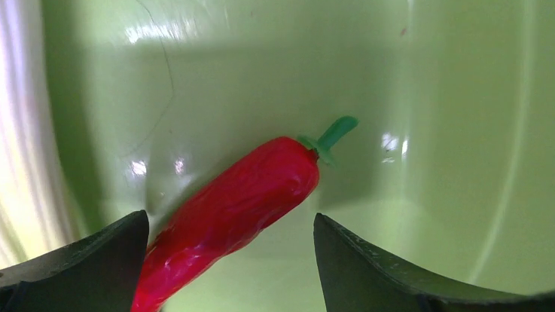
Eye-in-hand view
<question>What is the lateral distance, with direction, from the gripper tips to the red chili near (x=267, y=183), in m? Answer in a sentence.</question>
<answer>The lateral offset of the red chili near (x=267, y=183) from the gripper fingertips is 0.016 m right.</answer>
